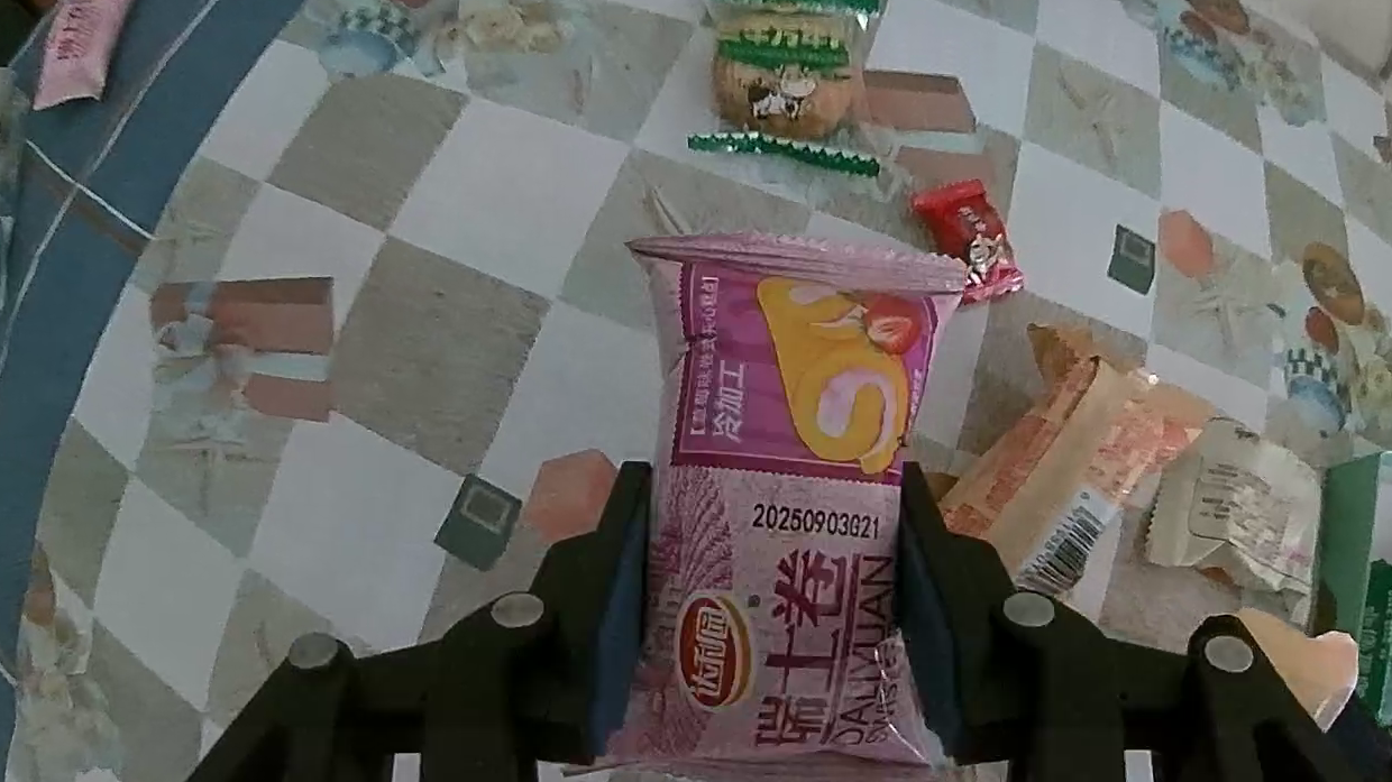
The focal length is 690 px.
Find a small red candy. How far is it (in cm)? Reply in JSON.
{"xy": [969, 231], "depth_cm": 21.7}
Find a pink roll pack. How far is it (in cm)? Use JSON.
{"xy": [797, 489], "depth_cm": 9.9}
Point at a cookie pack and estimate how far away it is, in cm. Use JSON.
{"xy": [787, 74], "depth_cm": 22.2}
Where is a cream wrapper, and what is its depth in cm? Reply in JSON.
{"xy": [1232, 509], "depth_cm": 18.7}
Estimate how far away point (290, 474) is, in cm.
17.7
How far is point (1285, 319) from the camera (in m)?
0.238
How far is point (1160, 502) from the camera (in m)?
0.203
